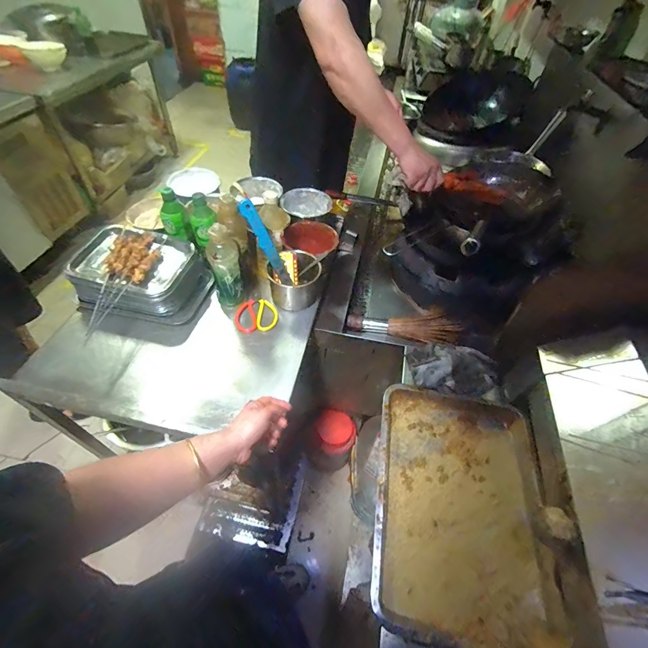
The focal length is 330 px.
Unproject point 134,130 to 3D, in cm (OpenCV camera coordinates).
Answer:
(-122.3, -125.3, 212.7)

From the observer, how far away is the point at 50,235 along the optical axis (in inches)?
73.09

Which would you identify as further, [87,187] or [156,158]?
[156,158]

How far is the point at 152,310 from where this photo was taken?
0.752 meters

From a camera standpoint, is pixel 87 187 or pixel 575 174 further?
pixel 87 187

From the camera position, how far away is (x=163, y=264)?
30.68 inches

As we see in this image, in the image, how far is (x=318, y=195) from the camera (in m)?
1.003

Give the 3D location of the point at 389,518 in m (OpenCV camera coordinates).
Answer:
(0.108, 0.323, 0.547)

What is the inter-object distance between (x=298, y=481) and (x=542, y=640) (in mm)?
897

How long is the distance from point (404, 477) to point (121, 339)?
0.670 meters

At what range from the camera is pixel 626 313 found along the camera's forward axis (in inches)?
28.84

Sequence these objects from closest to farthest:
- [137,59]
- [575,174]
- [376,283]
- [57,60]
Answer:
[376,283]
[575,174]
[57,60]
[137,59]

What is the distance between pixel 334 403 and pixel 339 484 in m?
0.367

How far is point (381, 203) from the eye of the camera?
1.219m

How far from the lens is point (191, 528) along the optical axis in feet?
3.733

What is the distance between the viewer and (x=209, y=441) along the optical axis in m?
0.468

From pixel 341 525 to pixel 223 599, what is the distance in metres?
0.421

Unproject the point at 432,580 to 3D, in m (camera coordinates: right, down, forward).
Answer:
(0.167, 0.393, 0.504)

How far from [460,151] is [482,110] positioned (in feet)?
0.674

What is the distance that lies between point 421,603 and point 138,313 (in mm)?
761

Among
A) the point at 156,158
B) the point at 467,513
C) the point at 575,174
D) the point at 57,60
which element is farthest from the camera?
the point at 156,158

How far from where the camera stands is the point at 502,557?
52.0cm

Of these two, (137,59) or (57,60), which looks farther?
(137,59)
